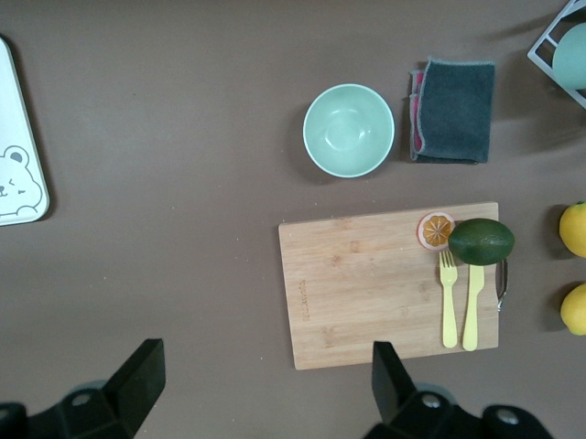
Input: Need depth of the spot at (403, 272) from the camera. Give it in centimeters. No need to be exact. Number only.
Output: 54
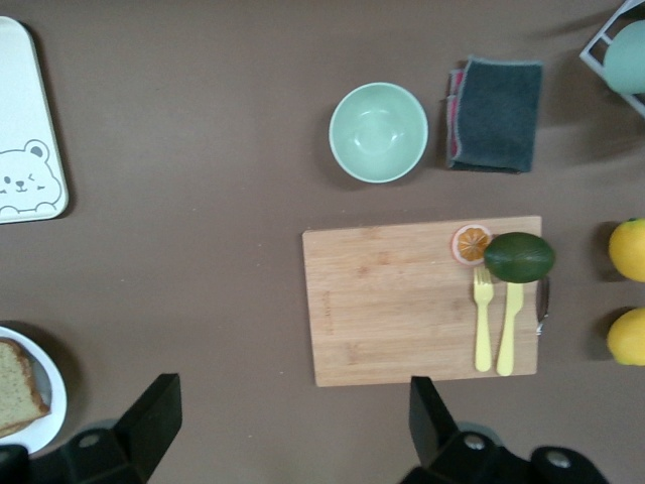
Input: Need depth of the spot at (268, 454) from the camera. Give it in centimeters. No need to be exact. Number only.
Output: 63
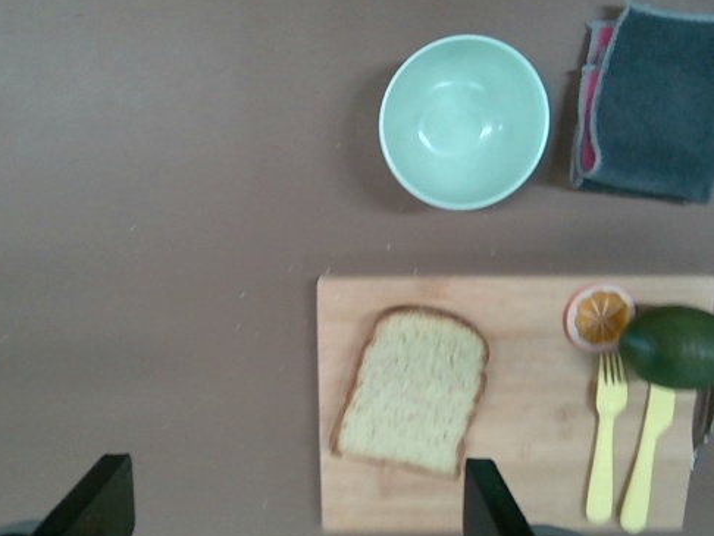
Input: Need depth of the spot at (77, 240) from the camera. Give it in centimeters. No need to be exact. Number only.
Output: 47
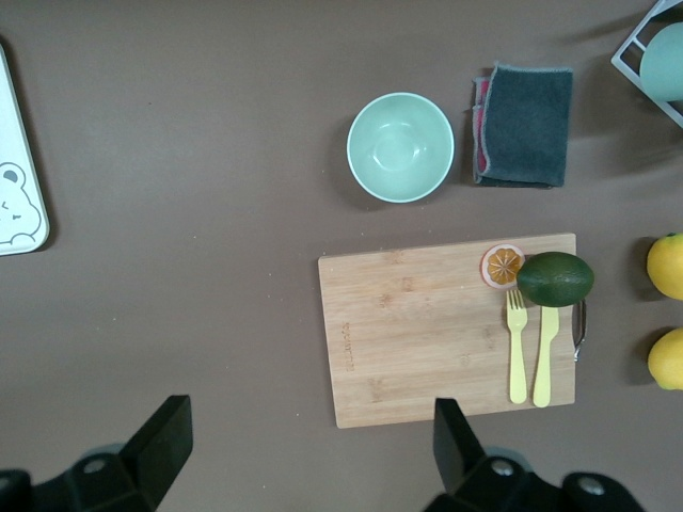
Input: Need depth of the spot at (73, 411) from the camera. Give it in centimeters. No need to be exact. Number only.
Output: 57
